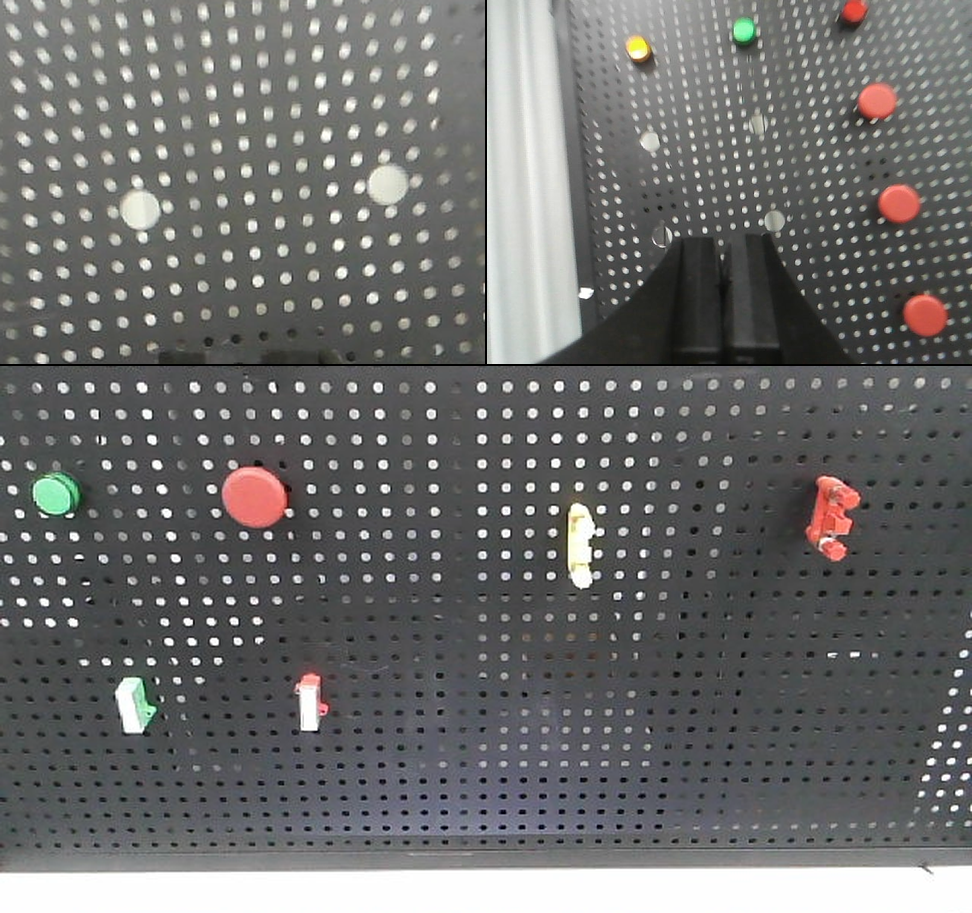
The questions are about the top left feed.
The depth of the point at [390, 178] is 405mm.
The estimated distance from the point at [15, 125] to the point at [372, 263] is 218mm.
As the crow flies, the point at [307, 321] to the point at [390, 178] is 93mm.
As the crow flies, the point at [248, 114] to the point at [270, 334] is 125mm.
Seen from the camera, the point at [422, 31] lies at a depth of 416mm.
